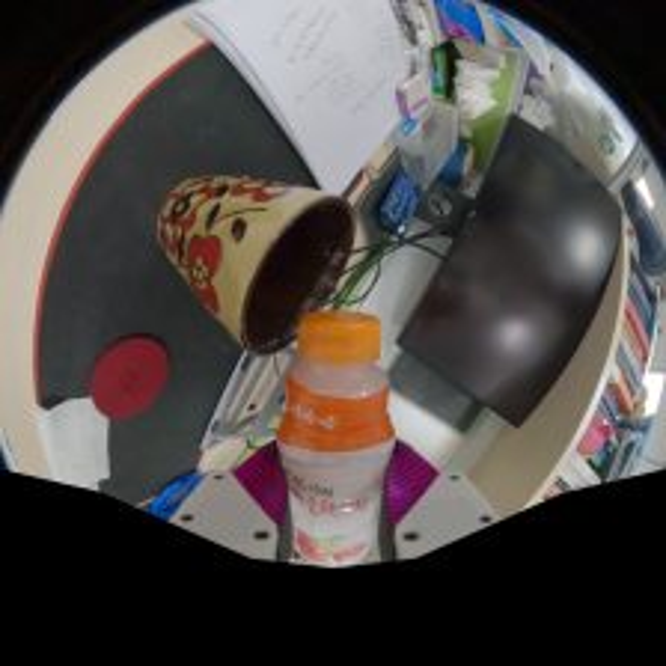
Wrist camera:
camera range to the orange cap seen at [343, 337]: 0.096 m
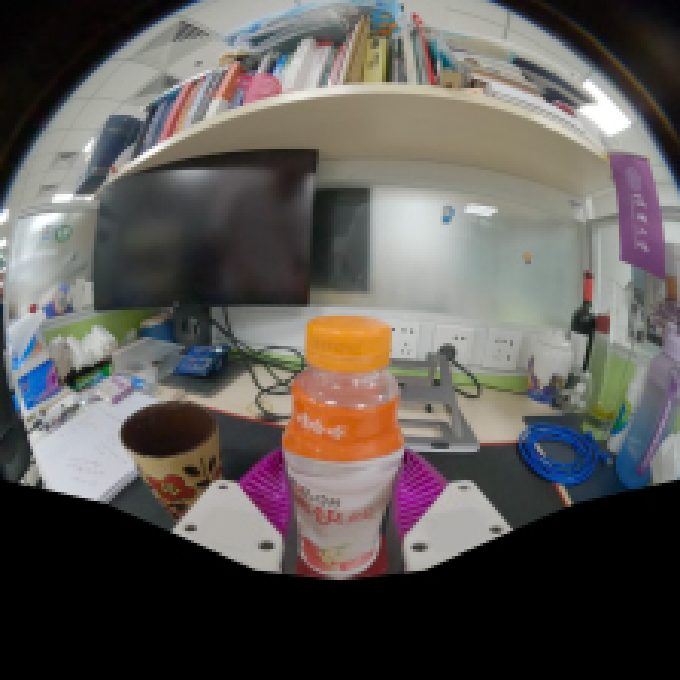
camera range to the monitor seen at [204, 235]: 0.448 m
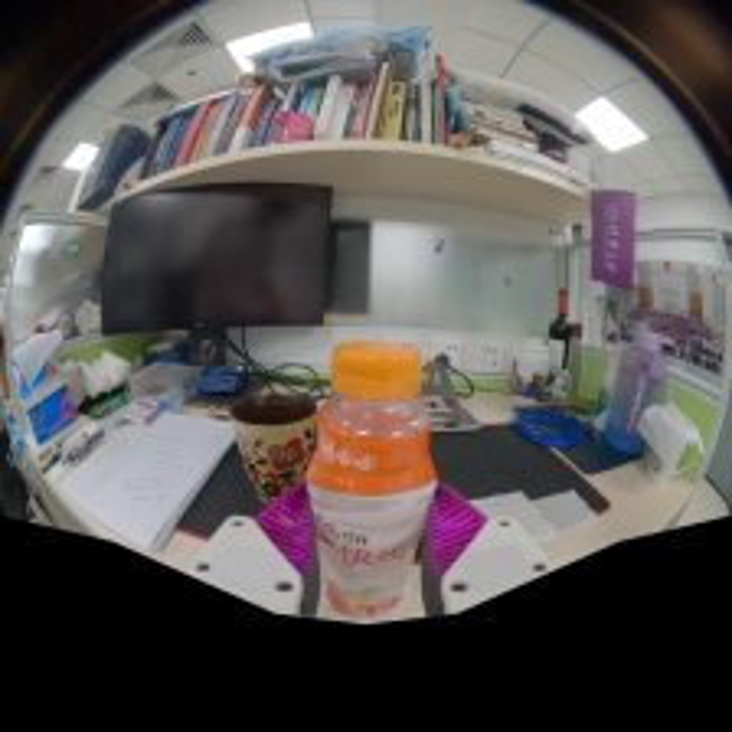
camera range to the dark monitor seen at [217, 256]: 0.513 m
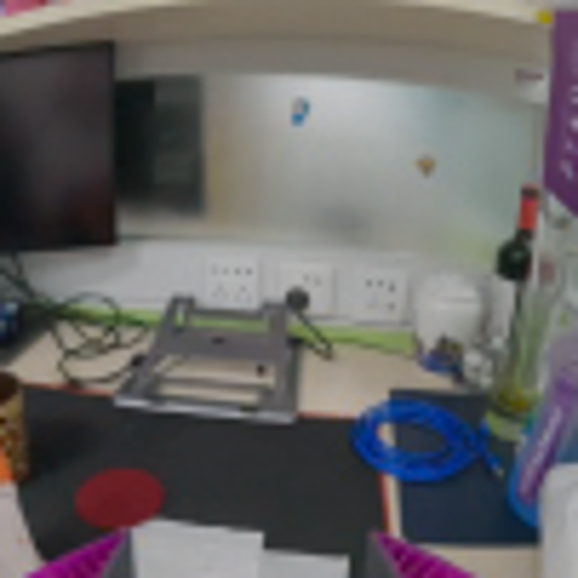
camera range to the surface at [369, 340]: 0.790 m
